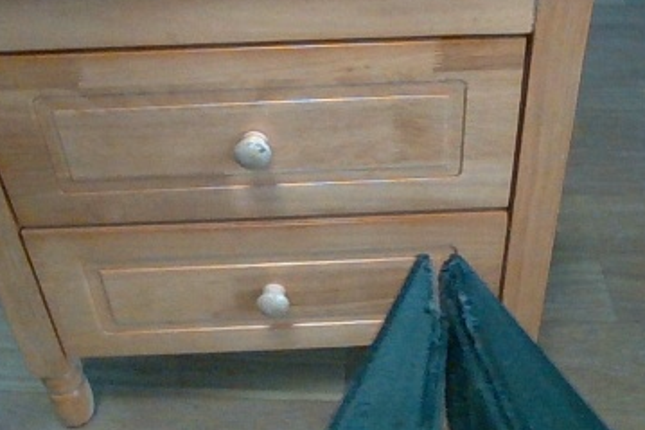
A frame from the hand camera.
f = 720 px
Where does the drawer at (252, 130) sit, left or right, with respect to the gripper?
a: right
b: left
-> b: left
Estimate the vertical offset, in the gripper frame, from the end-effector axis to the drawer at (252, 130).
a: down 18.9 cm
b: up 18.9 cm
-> a: down 18.9 cm
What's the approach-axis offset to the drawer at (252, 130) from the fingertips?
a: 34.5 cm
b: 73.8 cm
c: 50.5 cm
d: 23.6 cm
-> a: 34.5 cm
